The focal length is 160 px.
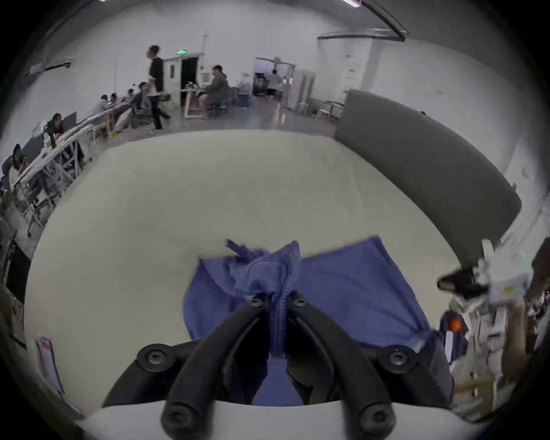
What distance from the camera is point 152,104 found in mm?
2612

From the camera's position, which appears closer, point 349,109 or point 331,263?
point 331,263

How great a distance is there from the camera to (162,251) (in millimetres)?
332

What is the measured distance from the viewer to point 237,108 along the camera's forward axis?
4615mm

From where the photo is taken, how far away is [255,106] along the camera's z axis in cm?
511.3

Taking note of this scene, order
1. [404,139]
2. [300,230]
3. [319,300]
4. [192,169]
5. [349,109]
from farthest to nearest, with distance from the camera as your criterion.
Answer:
[349,109]
[404,139]
[192,169]
[300,230]
[319,300]

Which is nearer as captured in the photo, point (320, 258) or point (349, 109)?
point (320, 258)

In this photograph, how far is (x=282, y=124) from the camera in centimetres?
359.0

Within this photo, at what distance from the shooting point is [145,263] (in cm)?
29.7

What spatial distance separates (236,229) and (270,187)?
0.233m

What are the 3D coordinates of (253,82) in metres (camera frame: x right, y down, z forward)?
(-0.853, -5.506, 4.977)

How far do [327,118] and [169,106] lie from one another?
5.781m

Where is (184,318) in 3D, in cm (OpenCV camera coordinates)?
(-17.3, 18.7, 24.3)

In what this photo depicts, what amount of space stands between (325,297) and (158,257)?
39.5cm

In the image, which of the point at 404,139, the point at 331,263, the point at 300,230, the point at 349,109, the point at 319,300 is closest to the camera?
the point at 319,300

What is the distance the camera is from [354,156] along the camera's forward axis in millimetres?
1051

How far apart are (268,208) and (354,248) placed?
283 mm

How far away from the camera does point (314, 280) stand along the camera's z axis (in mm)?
348

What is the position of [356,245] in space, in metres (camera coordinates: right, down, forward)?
(0.243, 0.073, 0.444)

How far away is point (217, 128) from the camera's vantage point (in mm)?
2719

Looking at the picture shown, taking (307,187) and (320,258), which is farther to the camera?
(307,187)

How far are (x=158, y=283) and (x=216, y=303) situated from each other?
0.141m

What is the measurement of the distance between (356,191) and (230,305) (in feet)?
2.224
